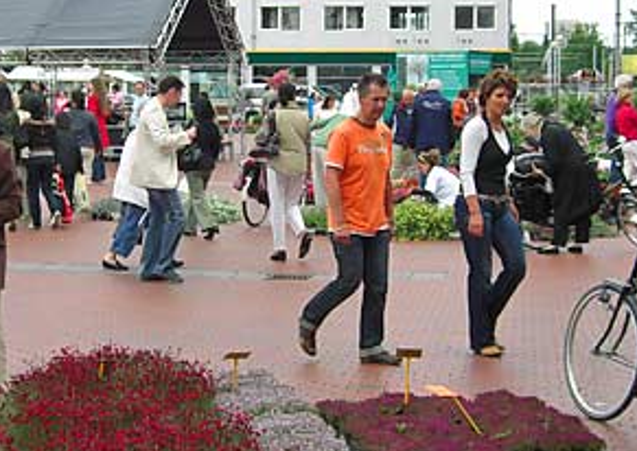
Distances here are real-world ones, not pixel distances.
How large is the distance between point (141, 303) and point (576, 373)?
576cm

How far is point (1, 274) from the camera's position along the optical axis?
905 cm

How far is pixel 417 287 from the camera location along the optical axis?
1542 cm

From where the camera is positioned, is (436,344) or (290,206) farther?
(290,206)

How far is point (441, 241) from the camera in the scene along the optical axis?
2007 cm

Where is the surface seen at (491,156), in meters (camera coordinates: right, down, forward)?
(1.15, -0.46, 10.69)

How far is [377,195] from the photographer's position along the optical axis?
10439mm

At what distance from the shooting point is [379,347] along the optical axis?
35.7ft

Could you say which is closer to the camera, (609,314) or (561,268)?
(609,314)

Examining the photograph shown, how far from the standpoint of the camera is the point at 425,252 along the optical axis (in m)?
18.8

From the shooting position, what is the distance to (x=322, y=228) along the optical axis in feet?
65.1

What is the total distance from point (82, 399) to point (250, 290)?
306 inches

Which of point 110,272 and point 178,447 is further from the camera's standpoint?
point 110,272

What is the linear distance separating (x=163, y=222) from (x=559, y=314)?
4.04m

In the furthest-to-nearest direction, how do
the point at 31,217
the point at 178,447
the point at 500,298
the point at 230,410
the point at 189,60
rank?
the point at 189,60 → the point at 31,217 → the point at 500,298 → the point at 230,410 → the point at 178,447

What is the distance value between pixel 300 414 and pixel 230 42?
32799 millimetres

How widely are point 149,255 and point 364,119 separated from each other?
5689 millimetres

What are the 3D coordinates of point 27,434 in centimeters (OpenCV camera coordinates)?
(-123, 89, 675)

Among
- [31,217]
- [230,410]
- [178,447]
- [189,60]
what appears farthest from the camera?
[189,60]

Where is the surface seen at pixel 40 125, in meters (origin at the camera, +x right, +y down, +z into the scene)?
(-3.60, -1.29, 20.57)

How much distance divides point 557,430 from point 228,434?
5.87 ft

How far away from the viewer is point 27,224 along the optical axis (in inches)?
835

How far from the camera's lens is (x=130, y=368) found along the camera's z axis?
7.95 meters
